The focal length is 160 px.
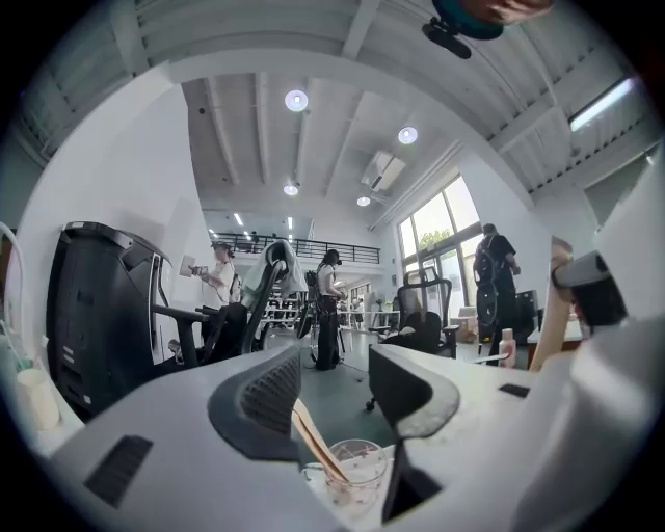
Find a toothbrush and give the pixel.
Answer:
[315, 444]

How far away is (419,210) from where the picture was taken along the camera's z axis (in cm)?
496.2

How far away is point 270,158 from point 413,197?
535.4 centimetres

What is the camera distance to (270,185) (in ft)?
19.231

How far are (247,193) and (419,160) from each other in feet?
21.454

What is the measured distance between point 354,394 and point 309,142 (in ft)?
20.418

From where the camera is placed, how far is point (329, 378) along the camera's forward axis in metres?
1.518

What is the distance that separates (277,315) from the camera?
17.532 ft

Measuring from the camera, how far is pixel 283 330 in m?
4.707

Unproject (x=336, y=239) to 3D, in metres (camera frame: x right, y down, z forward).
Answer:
(0.074, -1.142, 6.435)

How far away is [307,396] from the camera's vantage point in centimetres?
113.1

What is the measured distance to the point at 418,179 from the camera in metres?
4.061

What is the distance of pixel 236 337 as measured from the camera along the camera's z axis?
64.8cm

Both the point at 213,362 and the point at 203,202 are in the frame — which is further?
the point at 203,202

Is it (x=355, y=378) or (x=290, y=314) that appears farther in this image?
(x=290, y=314)

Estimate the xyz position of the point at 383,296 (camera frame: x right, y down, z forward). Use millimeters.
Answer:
(1928, 1163, 5871)

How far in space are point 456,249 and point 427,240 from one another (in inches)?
42.19

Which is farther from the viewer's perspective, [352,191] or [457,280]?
[352,191]
